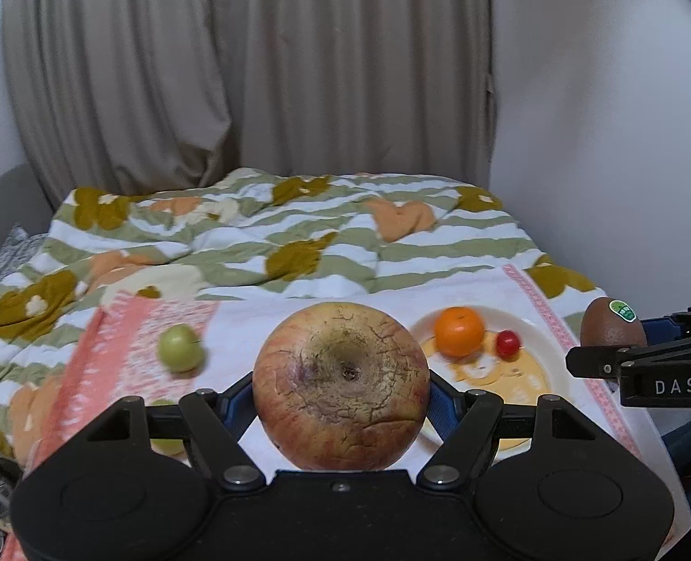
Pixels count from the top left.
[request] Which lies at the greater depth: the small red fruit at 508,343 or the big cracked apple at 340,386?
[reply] The small red fruit is deeper.
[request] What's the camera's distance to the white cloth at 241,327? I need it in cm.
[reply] I'd estimate 42.1 cm.
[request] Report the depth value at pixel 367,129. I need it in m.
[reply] The depth is 1.378 m.
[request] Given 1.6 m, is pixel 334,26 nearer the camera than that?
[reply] Yes.
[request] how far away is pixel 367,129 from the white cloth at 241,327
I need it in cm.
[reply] Straight line: 122.1 cm.
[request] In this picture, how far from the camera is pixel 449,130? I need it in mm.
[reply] Pixel 449,130 sits about 1415 mm away.
